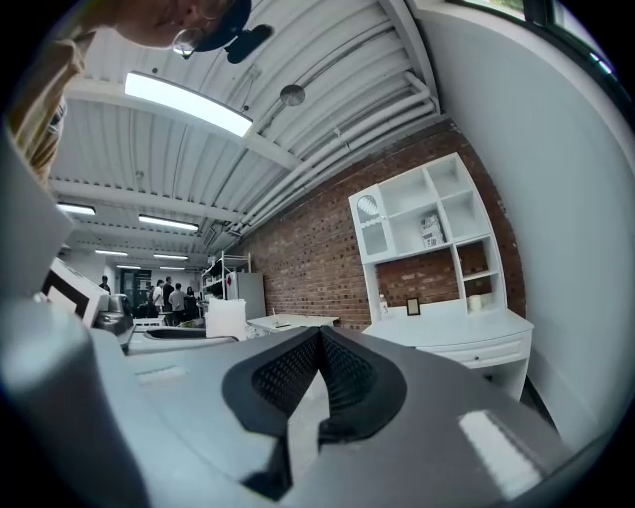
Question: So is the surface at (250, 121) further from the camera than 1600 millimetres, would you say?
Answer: No.

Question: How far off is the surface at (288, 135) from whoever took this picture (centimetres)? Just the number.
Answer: 153.9

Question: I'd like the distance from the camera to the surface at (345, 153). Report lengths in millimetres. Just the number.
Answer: 1469

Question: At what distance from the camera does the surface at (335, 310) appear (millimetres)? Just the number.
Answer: 1716

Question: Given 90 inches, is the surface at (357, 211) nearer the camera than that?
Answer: Yes.

